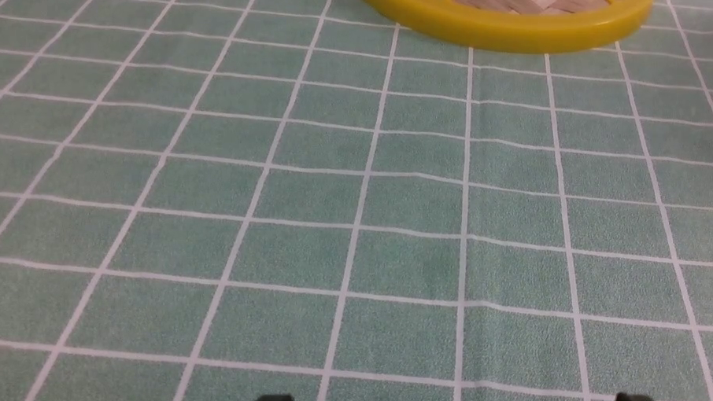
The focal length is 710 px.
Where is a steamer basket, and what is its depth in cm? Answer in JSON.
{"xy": [507, 9], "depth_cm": 45.9}
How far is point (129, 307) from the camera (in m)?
0.281
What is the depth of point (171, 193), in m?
0.331
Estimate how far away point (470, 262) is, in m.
0.314
